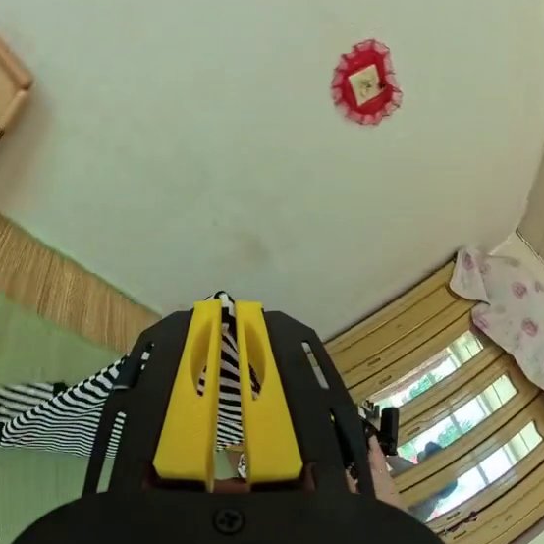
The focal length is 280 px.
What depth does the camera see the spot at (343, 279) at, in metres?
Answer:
1.722m.
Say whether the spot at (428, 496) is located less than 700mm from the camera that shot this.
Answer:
No.
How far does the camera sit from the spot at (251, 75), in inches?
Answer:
30.0in.
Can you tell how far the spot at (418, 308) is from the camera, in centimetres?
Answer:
202.5cm.
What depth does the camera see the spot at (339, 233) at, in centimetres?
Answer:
141.4cm.
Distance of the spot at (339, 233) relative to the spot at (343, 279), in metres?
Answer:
0.404m.
